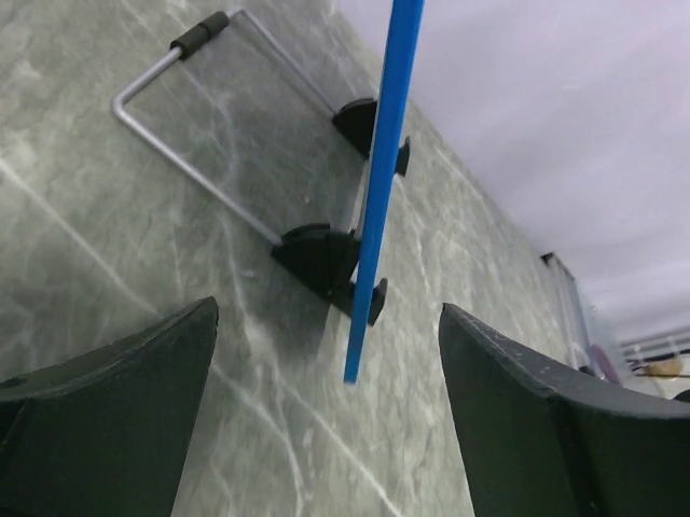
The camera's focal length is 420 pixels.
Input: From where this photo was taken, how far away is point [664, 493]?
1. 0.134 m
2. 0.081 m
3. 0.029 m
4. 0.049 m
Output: 4
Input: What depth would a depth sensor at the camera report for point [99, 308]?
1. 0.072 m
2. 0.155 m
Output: 2
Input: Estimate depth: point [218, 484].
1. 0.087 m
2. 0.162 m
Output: 2
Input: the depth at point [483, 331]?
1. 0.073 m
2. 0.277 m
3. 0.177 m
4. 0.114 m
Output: 4
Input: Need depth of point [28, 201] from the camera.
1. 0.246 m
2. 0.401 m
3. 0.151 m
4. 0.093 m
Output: 3
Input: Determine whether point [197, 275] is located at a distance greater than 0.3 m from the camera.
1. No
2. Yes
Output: 1
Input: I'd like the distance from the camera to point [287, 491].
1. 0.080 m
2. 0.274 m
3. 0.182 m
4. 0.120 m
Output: 3
